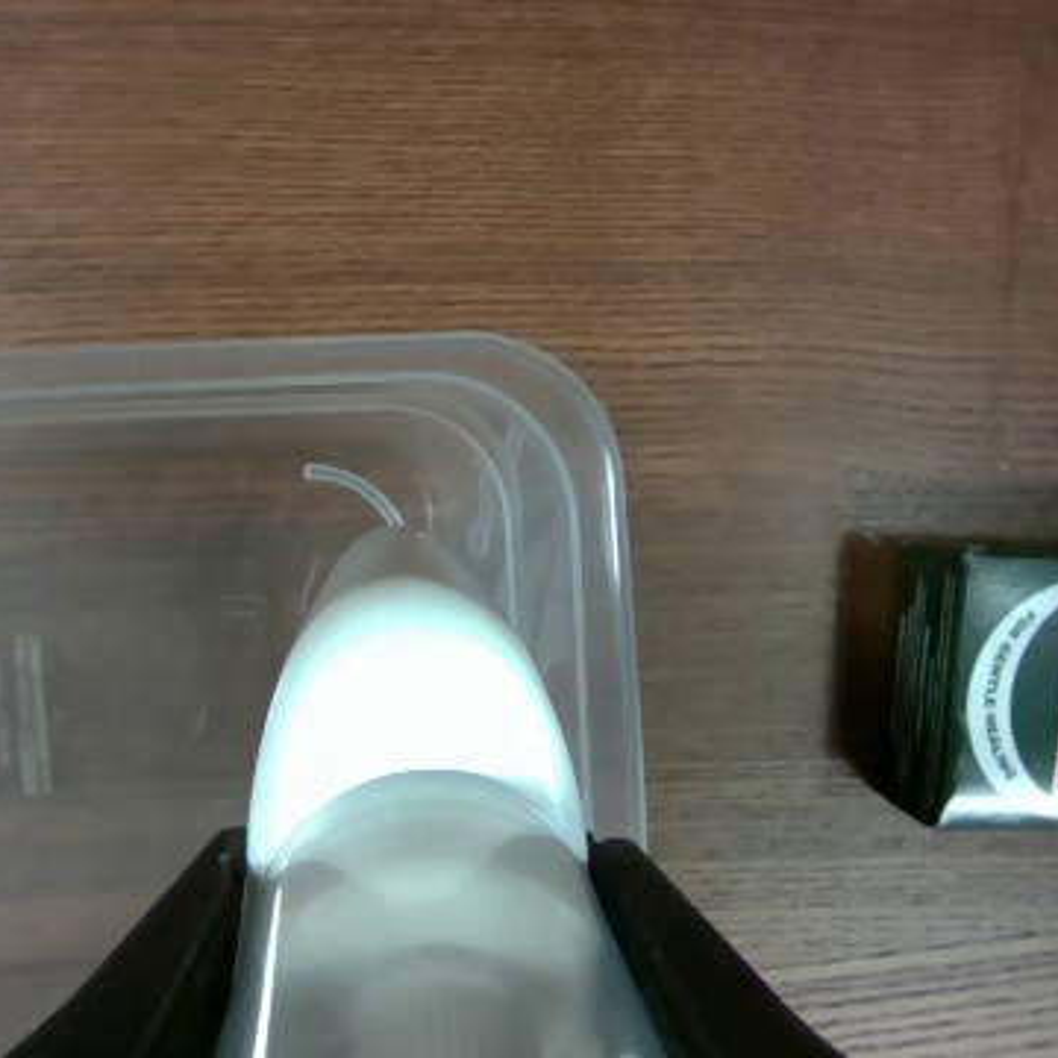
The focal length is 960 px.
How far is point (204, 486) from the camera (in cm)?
21.0
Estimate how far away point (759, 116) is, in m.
0.220
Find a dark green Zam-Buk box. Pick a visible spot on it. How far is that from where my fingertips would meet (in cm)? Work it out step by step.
Where the fingertips would meet: pixel (444, 876), depth ≈ 9.5 cm
Dark green Zam-Buk box: pixel (1044, 683), depth ≈ 21.1 cm
Ahead = object depth − fingertip depth = 21.1 − 9.5 = 11.6 cm
Right of the fingertips ≈ 13.4 cm
Down from the fingertips ≈ 0.0 cm
Total distance = √(ahead² + right² + down²) = √(11.6² + 13.4² + 0.0²) = 17.7 cm
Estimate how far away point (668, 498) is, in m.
0.224
